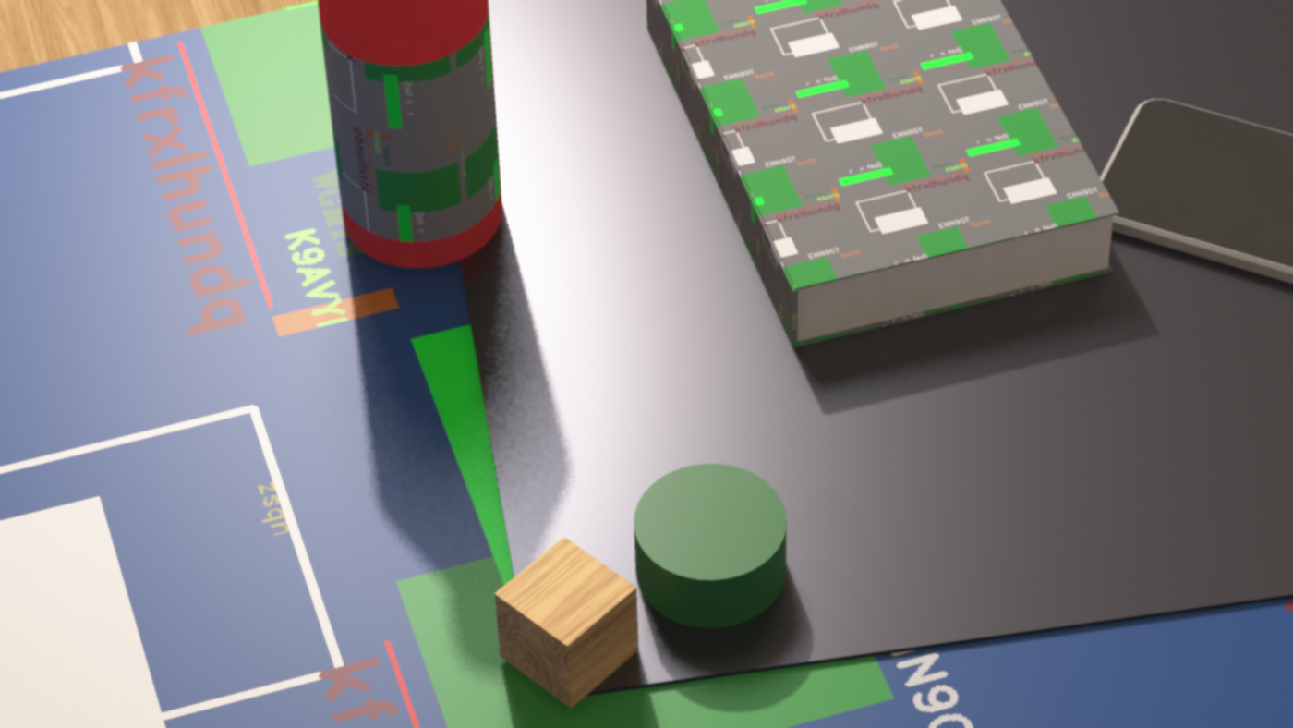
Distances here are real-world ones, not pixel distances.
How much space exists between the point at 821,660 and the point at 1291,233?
0.285m

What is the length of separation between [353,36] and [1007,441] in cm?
29.4

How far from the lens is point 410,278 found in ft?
4.830

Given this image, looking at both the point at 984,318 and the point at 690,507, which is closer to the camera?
the point at 690,507

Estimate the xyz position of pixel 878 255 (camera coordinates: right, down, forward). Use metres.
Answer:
(0.091, -0.042, 1.425)

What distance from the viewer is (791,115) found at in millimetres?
1480

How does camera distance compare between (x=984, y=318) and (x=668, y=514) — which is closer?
(x=668, y=514)

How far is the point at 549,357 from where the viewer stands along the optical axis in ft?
4.717

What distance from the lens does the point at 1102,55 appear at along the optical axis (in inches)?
61.03

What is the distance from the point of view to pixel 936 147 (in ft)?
4.810

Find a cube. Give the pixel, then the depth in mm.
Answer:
[567,622], 1300 mm

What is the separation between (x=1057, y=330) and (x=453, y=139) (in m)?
0.249

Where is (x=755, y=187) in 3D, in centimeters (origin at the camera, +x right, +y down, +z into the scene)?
(4.3, -7.0, 145.3)

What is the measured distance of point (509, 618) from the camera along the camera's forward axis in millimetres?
1313

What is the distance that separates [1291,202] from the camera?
1.476m

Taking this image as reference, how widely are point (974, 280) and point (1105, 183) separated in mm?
81

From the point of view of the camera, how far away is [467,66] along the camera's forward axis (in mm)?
1408
